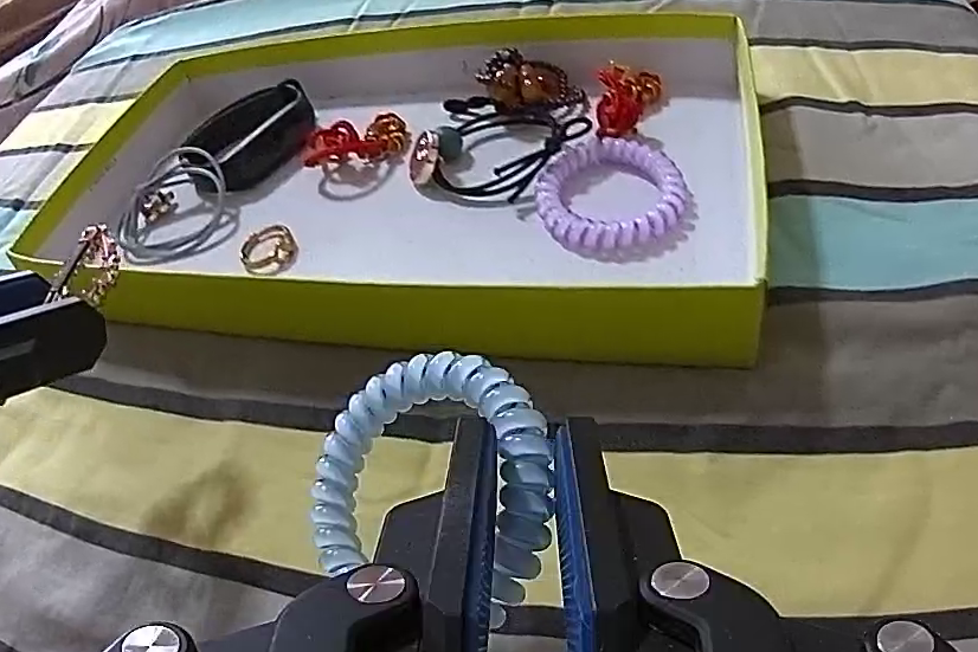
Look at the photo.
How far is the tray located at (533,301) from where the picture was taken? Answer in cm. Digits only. 18.9
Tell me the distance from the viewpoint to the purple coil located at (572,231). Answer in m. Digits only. 0.236
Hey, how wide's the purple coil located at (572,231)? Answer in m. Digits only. 0.052
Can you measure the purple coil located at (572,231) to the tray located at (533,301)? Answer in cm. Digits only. 5.3
